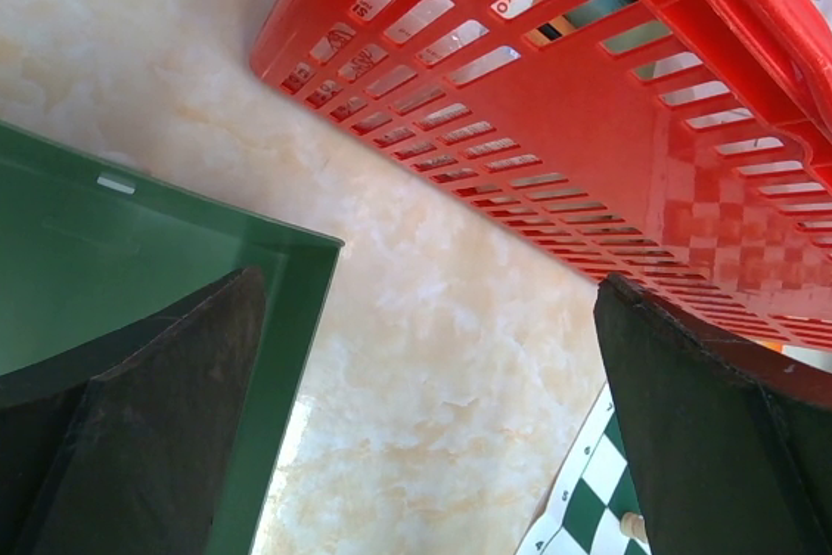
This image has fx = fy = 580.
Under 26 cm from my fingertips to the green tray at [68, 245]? Yep.
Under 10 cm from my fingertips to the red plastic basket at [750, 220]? Nope.
